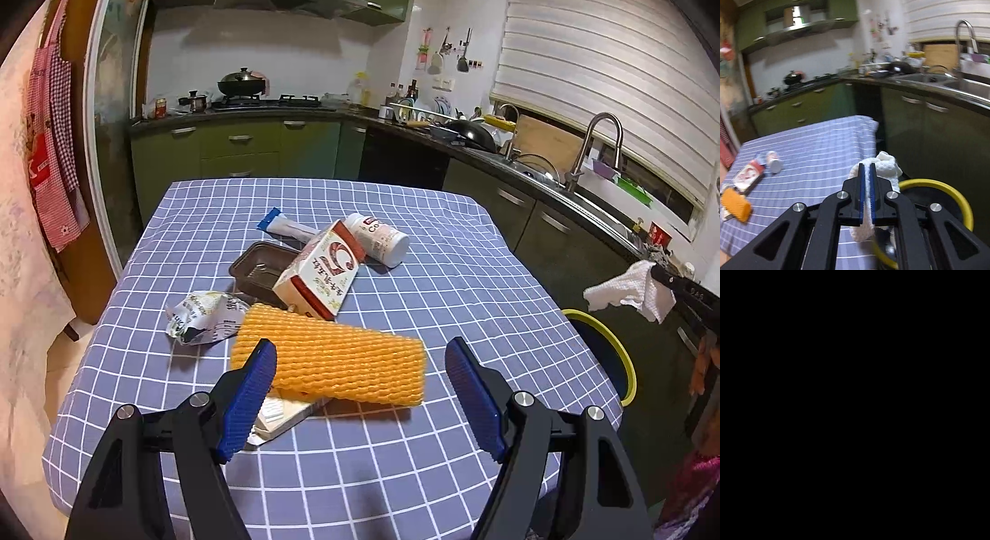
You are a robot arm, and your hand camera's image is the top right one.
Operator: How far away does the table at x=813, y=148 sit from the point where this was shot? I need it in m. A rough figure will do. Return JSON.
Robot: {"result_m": 0.5}
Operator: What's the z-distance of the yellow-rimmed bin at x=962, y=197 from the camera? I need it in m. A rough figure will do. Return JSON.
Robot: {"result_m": 0.2}
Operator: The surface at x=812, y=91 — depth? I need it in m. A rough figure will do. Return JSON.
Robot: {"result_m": 1.6}
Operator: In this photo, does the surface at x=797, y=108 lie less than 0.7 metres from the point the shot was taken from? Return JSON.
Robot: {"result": false}
